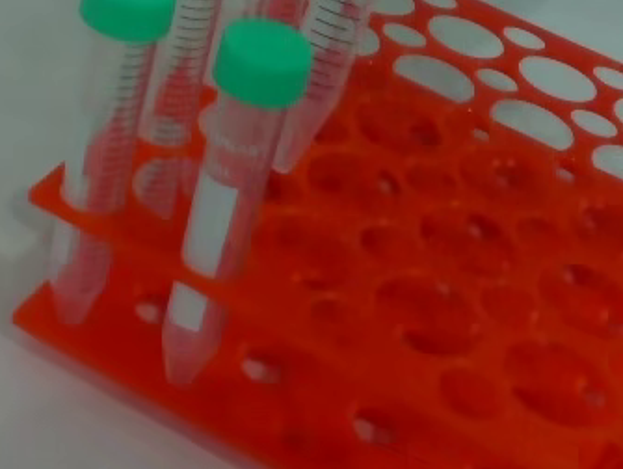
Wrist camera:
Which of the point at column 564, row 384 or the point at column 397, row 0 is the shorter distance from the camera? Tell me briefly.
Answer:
Closer: the point at column 564, row 384
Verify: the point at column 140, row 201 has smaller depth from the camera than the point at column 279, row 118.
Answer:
Nope.
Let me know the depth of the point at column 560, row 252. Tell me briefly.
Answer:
Somewhere near 13.4in.
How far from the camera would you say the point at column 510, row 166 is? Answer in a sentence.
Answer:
Its depth is about 14.7in.
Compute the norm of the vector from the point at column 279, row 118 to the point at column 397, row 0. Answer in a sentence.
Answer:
They're about 7.9in apart.
